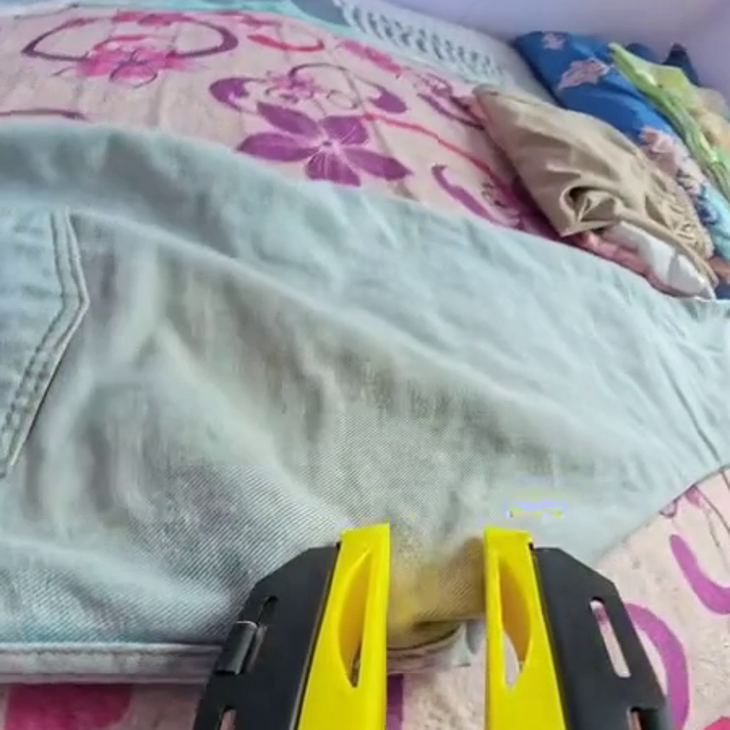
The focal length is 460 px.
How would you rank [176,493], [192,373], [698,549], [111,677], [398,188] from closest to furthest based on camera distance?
[111,677], [176,493], [192,373], [698,549], [398,188]

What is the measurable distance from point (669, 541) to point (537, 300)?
0.853 feet

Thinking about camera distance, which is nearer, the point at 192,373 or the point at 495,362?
the point at 192,373

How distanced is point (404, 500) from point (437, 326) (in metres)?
0.159

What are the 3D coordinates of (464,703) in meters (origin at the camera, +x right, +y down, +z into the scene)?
(0.047, 0.165, 0.178)

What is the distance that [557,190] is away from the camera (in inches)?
21.77

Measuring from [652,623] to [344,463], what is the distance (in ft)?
0.869

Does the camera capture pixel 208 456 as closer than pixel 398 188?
Yes

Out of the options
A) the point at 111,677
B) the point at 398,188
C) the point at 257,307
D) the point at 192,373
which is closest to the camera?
the point at 111,677

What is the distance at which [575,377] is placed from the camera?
1.252 feet

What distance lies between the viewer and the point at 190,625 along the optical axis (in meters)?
0.136

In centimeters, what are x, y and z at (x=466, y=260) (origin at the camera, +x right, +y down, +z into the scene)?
(9.0, -10.0, 42.4)

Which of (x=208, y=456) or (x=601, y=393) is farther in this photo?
(x=601, y=393)

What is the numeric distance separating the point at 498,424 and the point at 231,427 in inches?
6.43

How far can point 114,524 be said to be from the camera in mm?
154

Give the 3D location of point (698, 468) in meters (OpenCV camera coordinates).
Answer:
(0.352, 0.085, 0.393)

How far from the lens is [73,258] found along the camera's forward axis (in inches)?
8.46

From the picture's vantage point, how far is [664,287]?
2.084ft

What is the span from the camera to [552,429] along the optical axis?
0.303 meters

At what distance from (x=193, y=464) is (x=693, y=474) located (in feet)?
1.500

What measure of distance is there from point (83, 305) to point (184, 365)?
5.9 cm

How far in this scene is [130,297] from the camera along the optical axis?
0.216 m

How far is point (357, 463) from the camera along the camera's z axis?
0.223m
